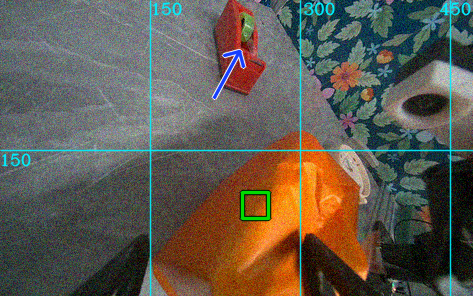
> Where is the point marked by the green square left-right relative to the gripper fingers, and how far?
right 1.7 cm
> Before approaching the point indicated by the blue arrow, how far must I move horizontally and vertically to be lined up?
right 2.5 cm, then up 10.2 cm
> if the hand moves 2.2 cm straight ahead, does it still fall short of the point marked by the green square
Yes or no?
no
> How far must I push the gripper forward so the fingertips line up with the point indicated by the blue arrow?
26.8 cm
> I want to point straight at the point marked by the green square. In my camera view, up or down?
up
